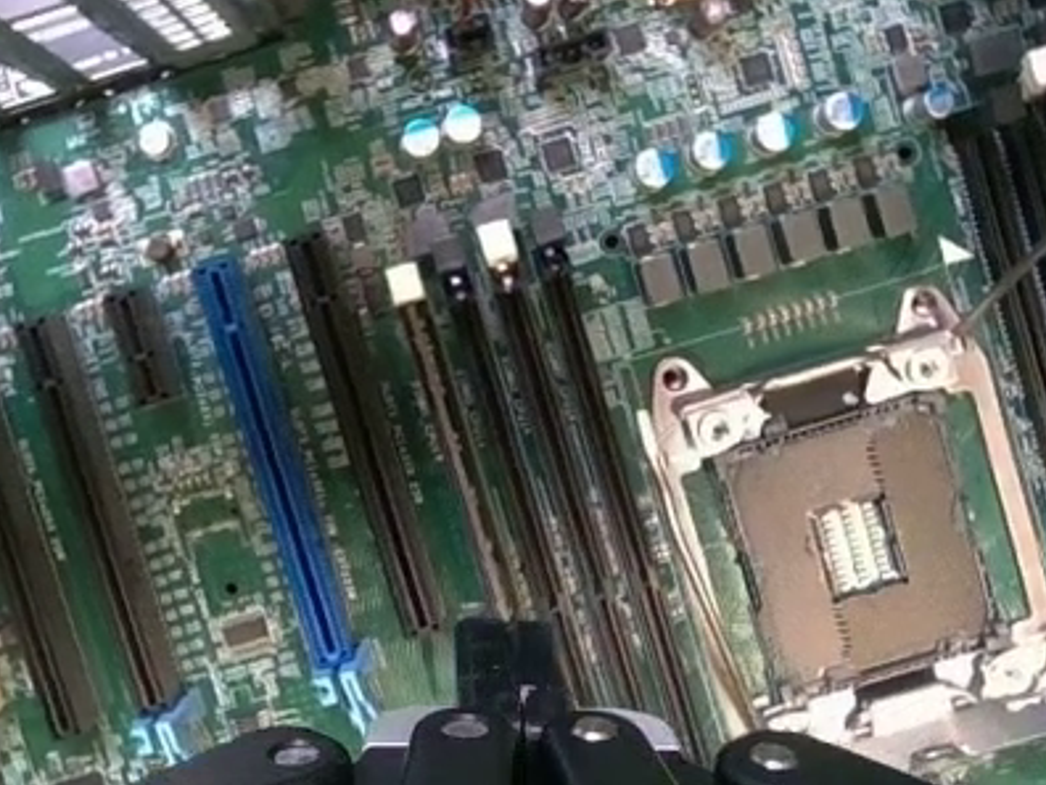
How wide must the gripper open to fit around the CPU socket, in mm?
78
